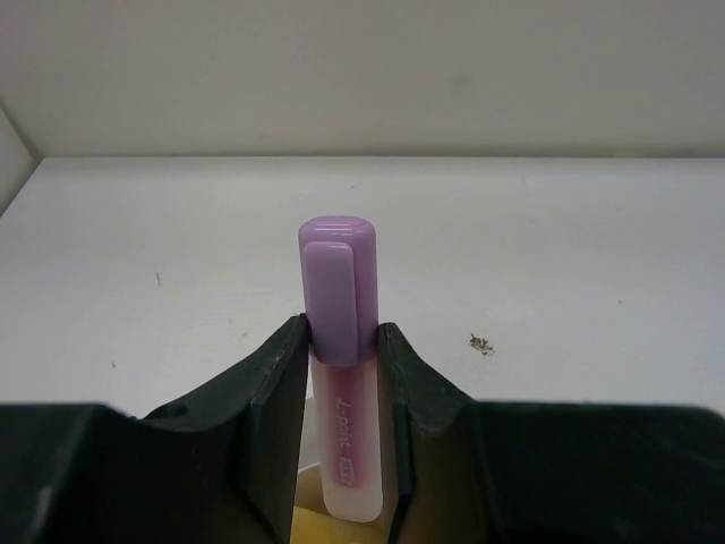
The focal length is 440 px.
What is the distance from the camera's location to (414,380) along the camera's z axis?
0.092 meters

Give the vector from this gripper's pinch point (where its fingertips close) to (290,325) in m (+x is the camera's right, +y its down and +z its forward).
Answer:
(-0.015, -0.002, -0.013)

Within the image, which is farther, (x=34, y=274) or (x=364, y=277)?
(x=34, y=274)

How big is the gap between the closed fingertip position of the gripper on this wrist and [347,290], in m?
0.023

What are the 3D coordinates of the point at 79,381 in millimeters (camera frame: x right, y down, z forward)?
(-220, 81, 347)

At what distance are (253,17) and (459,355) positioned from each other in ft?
1.202

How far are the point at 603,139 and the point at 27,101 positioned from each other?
2.180 ft

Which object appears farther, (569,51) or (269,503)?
(569,51)

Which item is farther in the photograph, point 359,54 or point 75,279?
point 359,54

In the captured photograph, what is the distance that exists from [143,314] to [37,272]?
0.420 ft

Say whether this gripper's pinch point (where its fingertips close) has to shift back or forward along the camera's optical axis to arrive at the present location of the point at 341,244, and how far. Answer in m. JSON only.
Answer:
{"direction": "back", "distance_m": 0.023}

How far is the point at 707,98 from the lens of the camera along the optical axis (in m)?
0.486

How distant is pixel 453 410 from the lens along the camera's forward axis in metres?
0.075

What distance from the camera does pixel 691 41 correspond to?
43.8 centimetres

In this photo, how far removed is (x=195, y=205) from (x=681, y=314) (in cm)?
48.4

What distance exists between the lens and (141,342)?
0.370m

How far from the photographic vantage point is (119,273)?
41.9cm

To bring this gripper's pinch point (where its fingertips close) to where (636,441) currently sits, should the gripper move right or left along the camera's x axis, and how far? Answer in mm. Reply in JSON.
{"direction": "right", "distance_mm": 26}

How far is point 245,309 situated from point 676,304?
385 mm

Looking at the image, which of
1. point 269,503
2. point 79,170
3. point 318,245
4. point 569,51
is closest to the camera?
point 269,503

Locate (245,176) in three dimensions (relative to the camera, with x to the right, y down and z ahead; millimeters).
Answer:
(-130, -119, 512)

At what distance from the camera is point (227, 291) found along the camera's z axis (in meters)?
0.405

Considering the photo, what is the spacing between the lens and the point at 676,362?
13.96 inches

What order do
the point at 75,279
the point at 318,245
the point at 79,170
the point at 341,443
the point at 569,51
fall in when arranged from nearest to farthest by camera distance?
1. the point at 318,245
2. the point at 341,443
3. the point at 75,279
4. the point at 569,51
5. the point at 79,170

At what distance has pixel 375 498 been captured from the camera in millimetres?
172

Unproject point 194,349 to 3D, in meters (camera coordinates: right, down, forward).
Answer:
(-0.135, 0.059, 0.366)

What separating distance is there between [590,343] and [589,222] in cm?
15.4
